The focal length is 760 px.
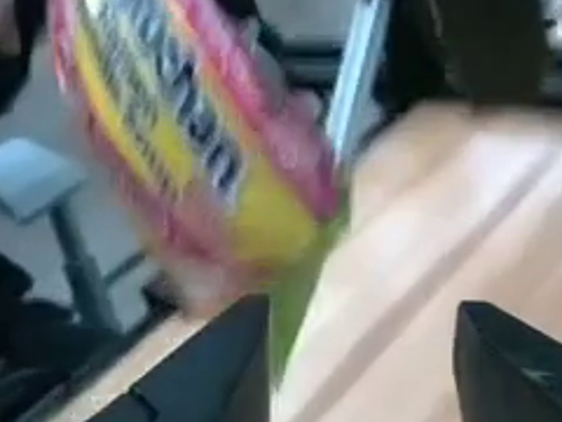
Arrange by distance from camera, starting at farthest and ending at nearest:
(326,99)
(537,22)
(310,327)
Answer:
(326,99) > (310,327) > (537,22)

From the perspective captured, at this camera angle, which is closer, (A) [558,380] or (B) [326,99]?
(A) [558,380]

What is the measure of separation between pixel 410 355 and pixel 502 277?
0.227 feet

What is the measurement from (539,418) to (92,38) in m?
0.146

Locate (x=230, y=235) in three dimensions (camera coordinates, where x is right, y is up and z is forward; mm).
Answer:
(-11, -5, 170)

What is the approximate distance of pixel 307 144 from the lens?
16.6 cm

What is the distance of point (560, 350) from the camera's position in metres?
0.085

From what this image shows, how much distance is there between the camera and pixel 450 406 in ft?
1.125

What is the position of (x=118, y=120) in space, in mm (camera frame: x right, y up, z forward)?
(-39, 22, 183)

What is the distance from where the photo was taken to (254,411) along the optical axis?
88 mm

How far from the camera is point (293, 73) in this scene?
0.709 m

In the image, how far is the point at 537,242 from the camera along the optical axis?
420 millimetres

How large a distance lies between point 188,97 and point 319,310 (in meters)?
0.278

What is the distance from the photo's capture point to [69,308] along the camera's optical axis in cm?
105.1

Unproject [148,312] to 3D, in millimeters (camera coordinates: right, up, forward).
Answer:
(-83, -64, 483)

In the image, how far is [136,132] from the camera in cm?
18.0

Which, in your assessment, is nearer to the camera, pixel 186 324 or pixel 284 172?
pixel 284 172

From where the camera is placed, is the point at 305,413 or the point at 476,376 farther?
the point at 305,413

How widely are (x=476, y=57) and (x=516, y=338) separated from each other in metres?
0.074

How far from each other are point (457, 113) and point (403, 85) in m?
0.048

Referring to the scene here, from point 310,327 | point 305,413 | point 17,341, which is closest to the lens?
point 305,413

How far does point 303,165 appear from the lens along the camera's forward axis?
6.39 inches

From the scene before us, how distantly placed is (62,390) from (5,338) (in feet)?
1.667
